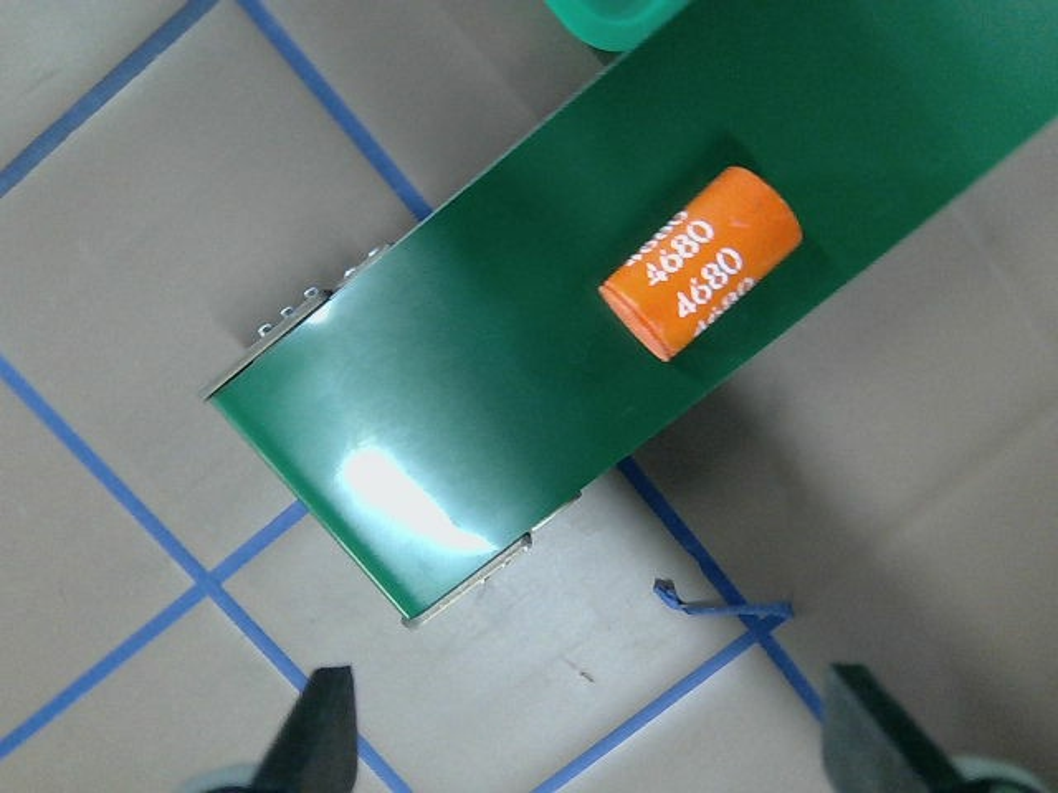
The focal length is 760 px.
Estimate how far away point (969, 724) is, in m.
0.497
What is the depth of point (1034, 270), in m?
0.448
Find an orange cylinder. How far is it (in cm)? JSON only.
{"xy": [729, 238], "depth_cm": 33.9}
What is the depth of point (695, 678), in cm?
48.1
